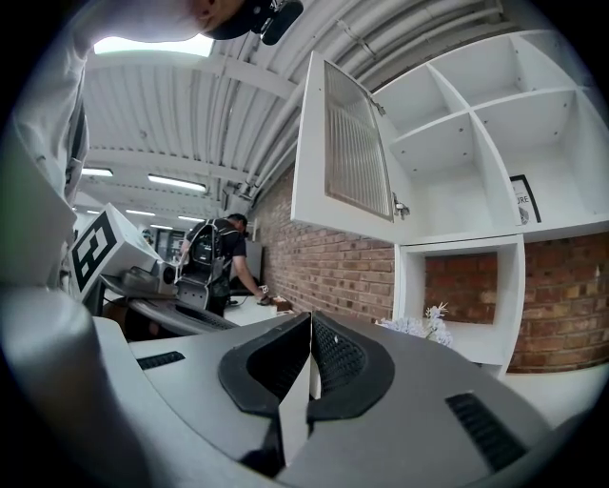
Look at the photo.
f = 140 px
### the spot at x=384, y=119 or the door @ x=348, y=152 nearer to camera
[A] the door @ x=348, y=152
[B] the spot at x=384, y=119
A

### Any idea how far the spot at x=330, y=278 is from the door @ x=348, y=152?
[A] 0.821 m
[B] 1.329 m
A

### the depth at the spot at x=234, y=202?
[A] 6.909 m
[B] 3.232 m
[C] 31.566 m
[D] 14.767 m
B

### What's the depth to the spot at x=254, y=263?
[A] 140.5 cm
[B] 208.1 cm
B

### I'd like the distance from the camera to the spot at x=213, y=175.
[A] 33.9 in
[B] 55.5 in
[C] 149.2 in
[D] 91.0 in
D

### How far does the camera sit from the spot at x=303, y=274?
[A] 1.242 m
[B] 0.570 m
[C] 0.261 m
A

